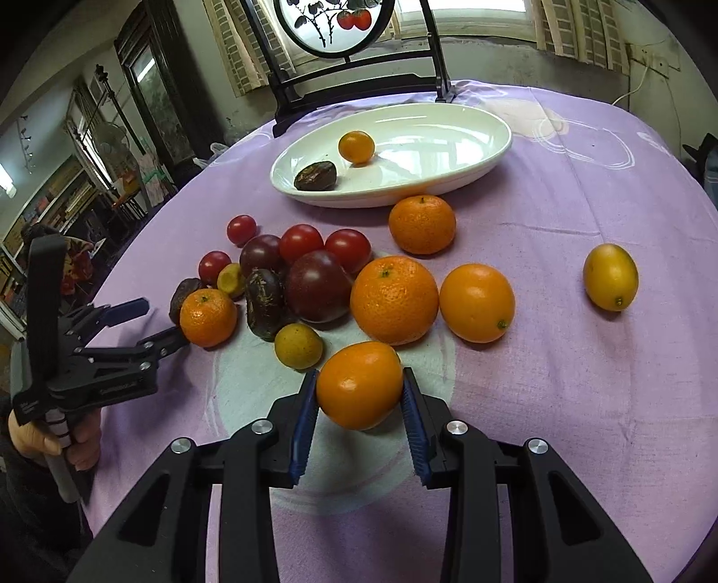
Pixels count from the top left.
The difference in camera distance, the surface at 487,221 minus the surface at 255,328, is 1 in.
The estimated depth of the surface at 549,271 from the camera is 6 in.
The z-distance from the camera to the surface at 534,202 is 7 in.
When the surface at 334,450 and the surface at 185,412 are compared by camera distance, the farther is the surface at 185,412.
